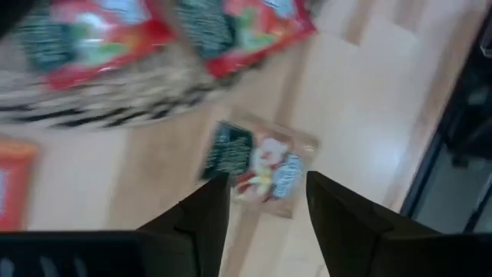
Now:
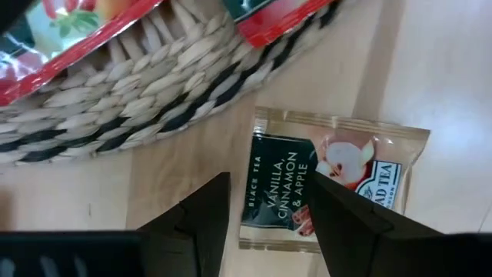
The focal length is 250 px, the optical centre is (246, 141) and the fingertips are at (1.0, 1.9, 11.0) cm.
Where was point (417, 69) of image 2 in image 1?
[312, 100]
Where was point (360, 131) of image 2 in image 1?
[283, 134]
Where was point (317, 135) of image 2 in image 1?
[258, 131]
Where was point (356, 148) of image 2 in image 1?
[279, 144]
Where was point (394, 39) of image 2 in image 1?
[300, 81]
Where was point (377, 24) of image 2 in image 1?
[290, 72]
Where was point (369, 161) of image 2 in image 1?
[285, 153]
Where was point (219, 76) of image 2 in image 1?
[189, 90]
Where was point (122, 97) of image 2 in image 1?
[129, 94]
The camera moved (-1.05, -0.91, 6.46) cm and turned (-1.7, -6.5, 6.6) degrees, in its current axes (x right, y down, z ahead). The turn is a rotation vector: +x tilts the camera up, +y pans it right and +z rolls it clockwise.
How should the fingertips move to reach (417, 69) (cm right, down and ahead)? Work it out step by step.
Match in image 1: (312, 100)
Lens distortion: small
Corrected for the turn = (312, 100) rotated by (1.7, 6.5, -6.6) degrees = (338, 81)
Shift in x = 338 - 417 = -79 px
Pixels from centre = 338 - 246 = 92 px
Depth = (focal length · move right - pixels from centre · move ahead) / shift = (250 · (-1.05) - 92 · 6.46) / (-79) = (-262.5 - 594.32) / (-79) = -856.82 / (-79) = 10.8 cm
Right of the camera = (x - centre x) · depth / focal length = (417 - 246) · 10.8 / 250 = 7.4 cm
Down from the camera = (y - centre y) · depth / focal length = (69 - 141) · 10.8 / 250 = -3.1 cm
From the fingertips = (right, down, depth) - fingertips = (7.4, -3.1, 10.8) - (1.0, 1.9, 11.0) = (6.4, -5.0, -0.2) cm
Between the fingers? no
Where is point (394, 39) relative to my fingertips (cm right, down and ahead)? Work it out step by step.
Match in image 1: (300, 81)
Lens distortion: small
Corrected for the turn = (300, 81) rotated by (1.7, 6.5, -6.6) degrees = (323, 63)
Shift in x = 323 - 394 = -71 px
Pixels from centre = 323 - 246 = 77 px
Depth = (focal length · move right - pixels from centre · move ahead) / shift = (250 · (-1.05) - 77 · 6.46) / (-71) = (-262.5 - 497.42) / (-71) = -759.92 / (-71) = 10.7 cm
Right of the camera = (x - centre x) · depth / focal length = (394 - 246) · 10.7 / 250 = 6.3 cm
Down from the camera = (y - centre y) · depth / focal length = (39 - 141) · 10.7 / 250 = -4.4 cm
From the fingertips = (right, down, depth) - fingertips = (6.3, -4.4, 10.7) - (1.0, 1.9, 11.0) = (5.3, -6.3, -0.3) cm
Between the fingers? no
